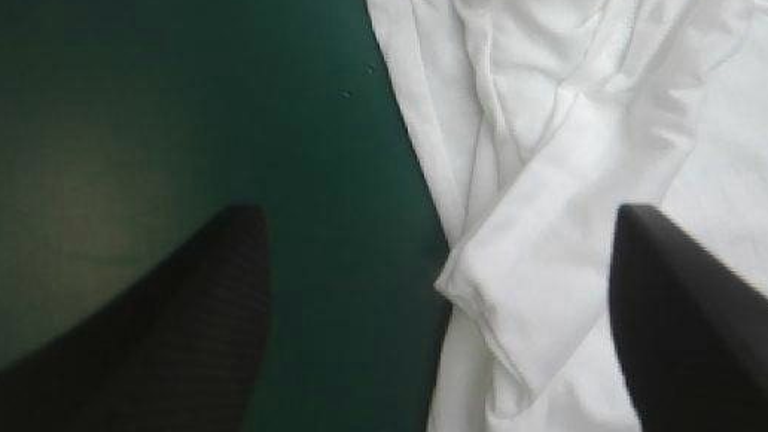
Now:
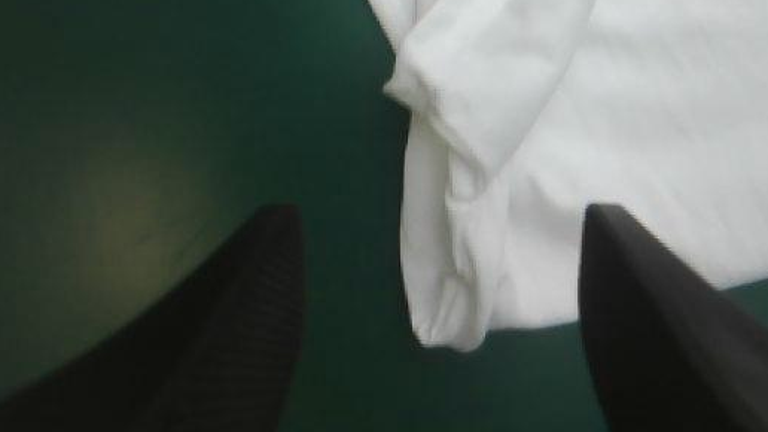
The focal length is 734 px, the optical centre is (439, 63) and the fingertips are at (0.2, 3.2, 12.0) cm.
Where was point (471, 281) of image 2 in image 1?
out of view
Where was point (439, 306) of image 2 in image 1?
out of view
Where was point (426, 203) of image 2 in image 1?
[460, 399]
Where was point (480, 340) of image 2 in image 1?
out of view
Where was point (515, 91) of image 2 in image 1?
[569, 311]
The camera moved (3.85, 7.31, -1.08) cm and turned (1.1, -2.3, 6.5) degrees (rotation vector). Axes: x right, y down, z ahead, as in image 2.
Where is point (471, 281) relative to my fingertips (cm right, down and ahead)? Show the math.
Same point in image 1: out of view, so can't triangulate
Depth by eye ≈ 26.5 cm
Right of the camera = (x − centre x) × depth / focal length = (471 − 439) × 26.5 / 734 = 1.2 cm
Down from the camera = (y − centre y) × depth / focal length = (281 − 63) × 26.5 / 734 = 7.9 cm
Offset = (right, down, depth) − fingertips = (1.2, 7.9, 26.5) − (0.2, 3.2, 12.0) = (1.0, 4.7, 14.5) cm
Would closing now pinch that exact spot? no
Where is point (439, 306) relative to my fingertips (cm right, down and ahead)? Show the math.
Same point in image 1: out of view, so can't triangulate
Depth by eye ≈ 27.8 cm
Right of the camera = (x − centre x) × depth / focal length = (439 − 439) × 27.8 / 734 = 0.0 cm
Down from the camera = (y − centre y) × depth / focal length = (306 − 63) × 27.8 / 734 = 9.2 cm
Offset = (right, down, depth) − fingertips = (0.0, 9.2, 27.8) − (0.2, 3.2, 12.0) = (-0.2, 6.0, 15.8) cm
Would closing now pinch that exact spot? no
